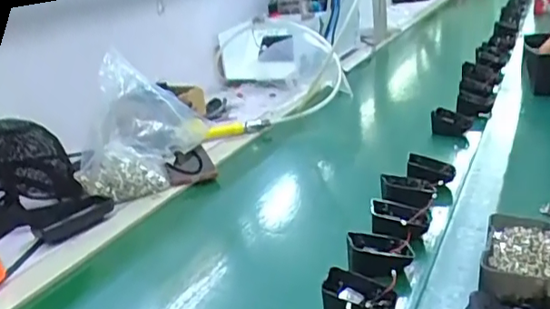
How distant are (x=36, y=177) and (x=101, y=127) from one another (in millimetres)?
127

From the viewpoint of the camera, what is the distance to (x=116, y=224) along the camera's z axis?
81.1 cm

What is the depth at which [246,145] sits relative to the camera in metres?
1.110

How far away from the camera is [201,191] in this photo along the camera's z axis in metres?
0.913

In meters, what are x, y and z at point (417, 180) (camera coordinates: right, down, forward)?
(0.194, 0.035, 0.766)

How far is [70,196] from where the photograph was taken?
0.882 metres

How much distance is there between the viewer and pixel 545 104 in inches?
44.02

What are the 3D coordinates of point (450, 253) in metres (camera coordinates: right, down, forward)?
(0.190, 0.106, 0.605)

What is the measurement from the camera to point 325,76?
1.277 metres

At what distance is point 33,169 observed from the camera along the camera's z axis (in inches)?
34.09

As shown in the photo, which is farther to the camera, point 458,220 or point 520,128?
point 520,128

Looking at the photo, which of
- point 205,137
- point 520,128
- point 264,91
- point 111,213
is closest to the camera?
point 111,213

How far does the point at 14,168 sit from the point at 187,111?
0.287 metres

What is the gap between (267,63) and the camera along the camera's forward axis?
151.2cm

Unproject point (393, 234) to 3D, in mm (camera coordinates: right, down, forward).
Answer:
(131, 89, 622)

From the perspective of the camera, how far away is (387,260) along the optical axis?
59.8 centimetres

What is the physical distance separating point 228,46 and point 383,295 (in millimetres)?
1070

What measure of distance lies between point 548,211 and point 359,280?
0.295 meters

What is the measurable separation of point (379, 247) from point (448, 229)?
108 millimetres

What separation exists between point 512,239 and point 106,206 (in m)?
0.529

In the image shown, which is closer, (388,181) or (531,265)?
(531,265)

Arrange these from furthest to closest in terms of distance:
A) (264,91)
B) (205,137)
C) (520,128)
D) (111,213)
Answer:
(264,91)
(205,137)
(520,128)
(111,213)

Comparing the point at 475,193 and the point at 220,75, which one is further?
the point at 220,75
